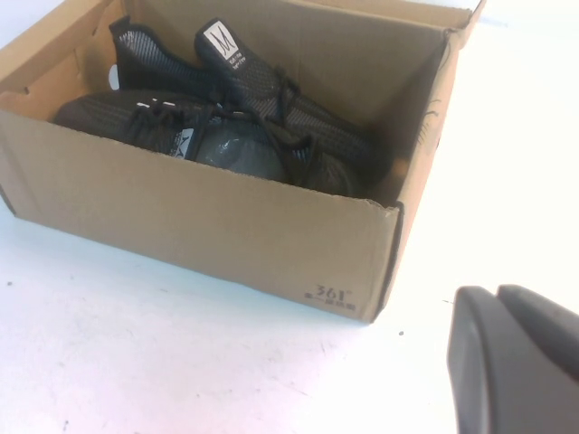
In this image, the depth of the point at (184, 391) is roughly 363 millimetres.
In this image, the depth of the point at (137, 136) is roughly 426 millimetres.
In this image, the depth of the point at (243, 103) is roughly 455 millimetres.
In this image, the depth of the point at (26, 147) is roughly 382 millimetres.
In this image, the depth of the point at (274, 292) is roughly 410 millimetres.
